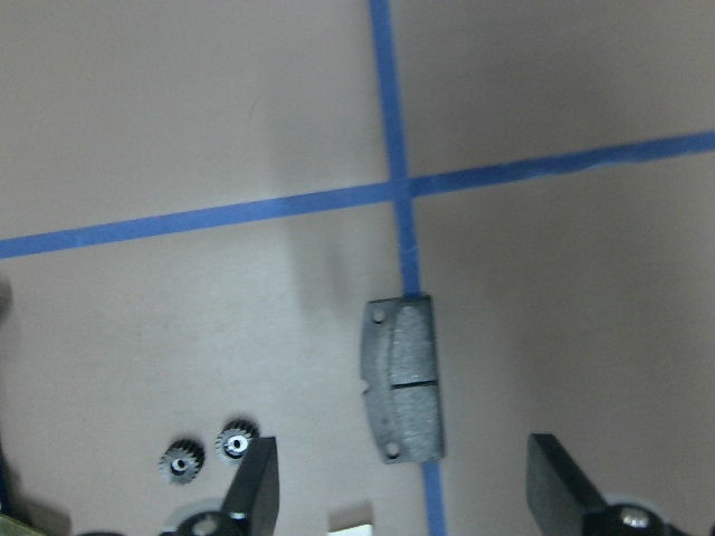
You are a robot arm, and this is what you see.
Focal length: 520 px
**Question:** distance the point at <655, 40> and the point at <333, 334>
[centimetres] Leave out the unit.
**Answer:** 22.1

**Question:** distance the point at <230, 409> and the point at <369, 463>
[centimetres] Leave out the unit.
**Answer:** 8.2

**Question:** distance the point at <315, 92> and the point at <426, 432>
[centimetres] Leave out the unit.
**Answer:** 18.6

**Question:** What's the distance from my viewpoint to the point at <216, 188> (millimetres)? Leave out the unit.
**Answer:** 268

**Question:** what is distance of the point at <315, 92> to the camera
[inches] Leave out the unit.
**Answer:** 10.3

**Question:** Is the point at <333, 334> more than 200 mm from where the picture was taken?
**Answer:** Yes

